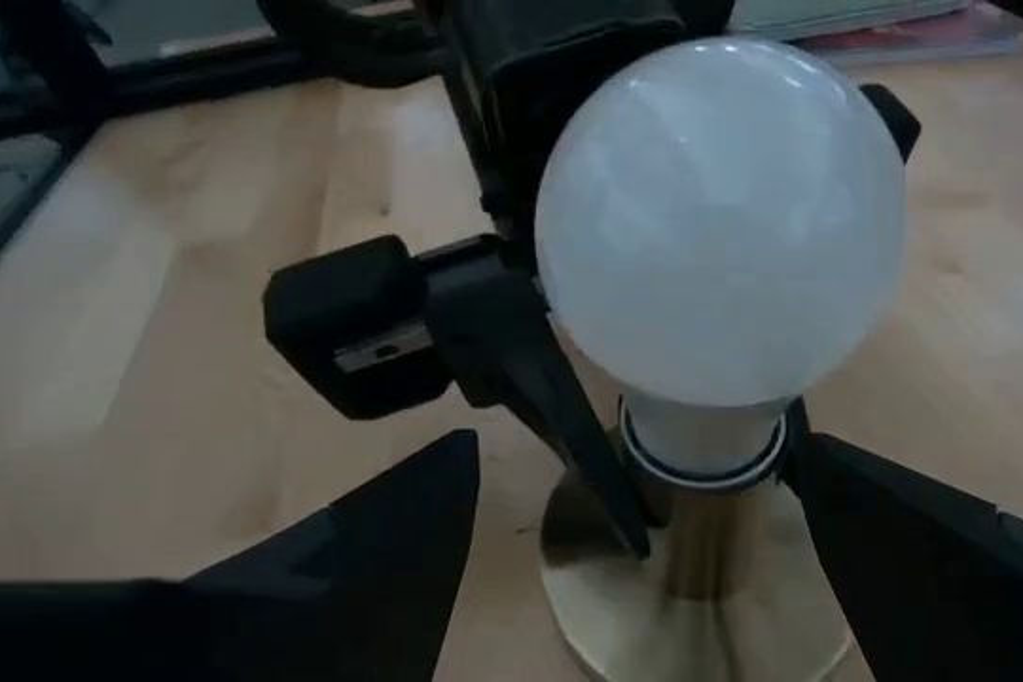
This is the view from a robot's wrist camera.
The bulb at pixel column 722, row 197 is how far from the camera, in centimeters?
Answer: 8.8 centimeters
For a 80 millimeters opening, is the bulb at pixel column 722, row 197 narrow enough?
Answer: yes
